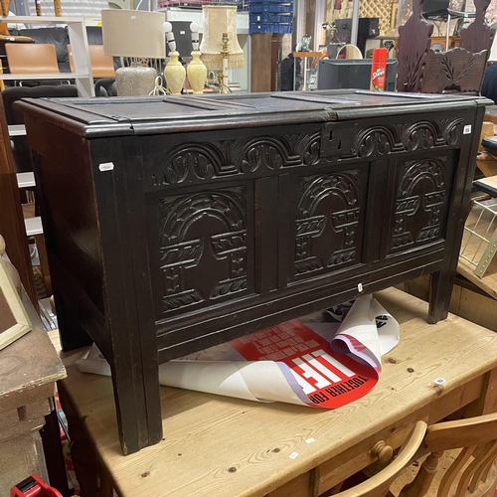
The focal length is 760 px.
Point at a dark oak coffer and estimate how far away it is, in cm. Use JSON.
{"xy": [239, 218], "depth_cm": 202.4}
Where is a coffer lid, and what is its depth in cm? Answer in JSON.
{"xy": [231, 109], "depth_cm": 198.7}
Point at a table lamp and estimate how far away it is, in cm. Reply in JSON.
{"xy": [221, 42], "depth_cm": 403.8}
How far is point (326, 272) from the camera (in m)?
2.220
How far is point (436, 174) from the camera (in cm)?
232.9
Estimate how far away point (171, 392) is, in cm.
226.1
